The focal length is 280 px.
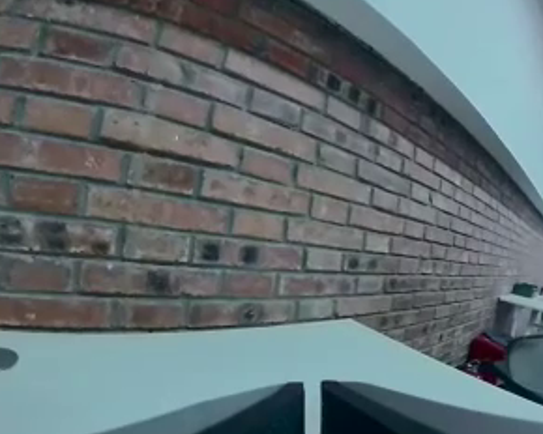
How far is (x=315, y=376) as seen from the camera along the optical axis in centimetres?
38.8

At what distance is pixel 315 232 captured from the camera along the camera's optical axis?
2.036 ft

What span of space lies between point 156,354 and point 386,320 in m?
0.667

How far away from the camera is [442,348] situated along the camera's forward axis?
39.92 inches

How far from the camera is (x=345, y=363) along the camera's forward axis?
1.439 ft

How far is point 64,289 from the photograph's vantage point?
15.20 inches

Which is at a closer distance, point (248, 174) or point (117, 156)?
point (117, 156)

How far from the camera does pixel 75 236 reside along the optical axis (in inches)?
15.58

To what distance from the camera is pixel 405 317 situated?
0.832m

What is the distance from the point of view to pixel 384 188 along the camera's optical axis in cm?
73.2

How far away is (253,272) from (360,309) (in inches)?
13.76

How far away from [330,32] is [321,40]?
0.131 ft

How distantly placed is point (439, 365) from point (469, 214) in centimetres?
83.3

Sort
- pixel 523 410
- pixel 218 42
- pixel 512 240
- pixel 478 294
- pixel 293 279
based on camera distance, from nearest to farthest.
1. pixel 523 410
2. pixel 218 42
3. pixel 293 279
4. pixel 478 294
5. pixel 512 240

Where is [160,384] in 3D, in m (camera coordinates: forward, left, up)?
(0.317, 0.148, -0.210)

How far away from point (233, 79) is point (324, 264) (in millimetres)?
435

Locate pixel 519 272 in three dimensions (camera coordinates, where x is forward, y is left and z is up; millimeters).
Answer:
(1609, -1825, -367)

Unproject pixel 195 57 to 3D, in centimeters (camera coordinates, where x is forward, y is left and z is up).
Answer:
(47.2, 13.6, 28.3)

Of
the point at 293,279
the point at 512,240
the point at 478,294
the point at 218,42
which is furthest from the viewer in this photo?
the point at 512,240

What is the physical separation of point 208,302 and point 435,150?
2.768ft

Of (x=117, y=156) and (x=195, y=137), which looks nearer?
(x=117, y=156)

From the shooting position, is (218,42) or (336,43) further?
(336,43)

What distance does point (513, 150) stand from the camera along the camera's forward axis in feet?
3.086
